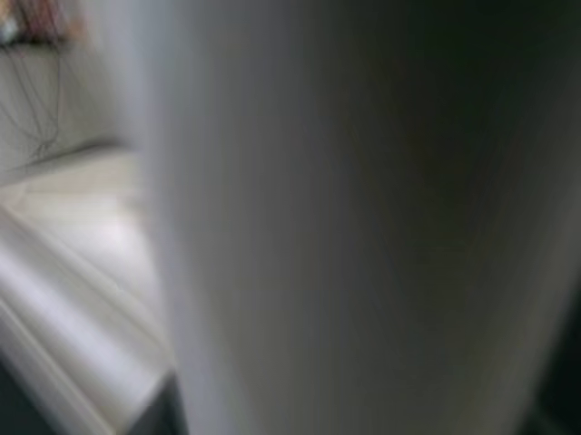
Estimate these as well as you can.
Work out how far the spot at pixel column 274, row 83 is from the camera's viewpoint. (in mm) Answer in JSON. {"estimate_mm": 74}
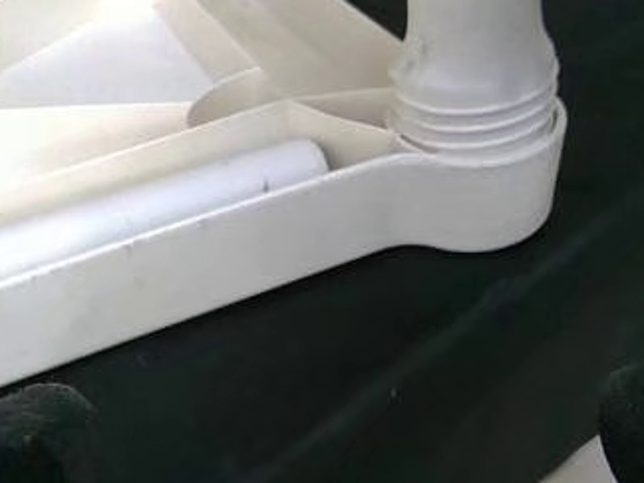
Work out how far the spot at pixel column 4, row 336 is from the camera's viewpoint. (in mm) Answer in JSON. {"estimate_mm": 219}
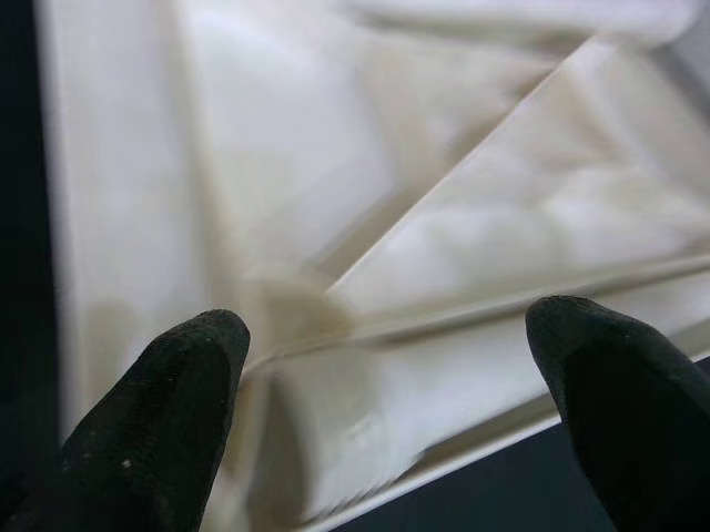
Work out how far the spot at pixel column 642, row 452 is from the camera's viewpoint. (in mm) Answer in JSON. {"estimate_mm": 66}
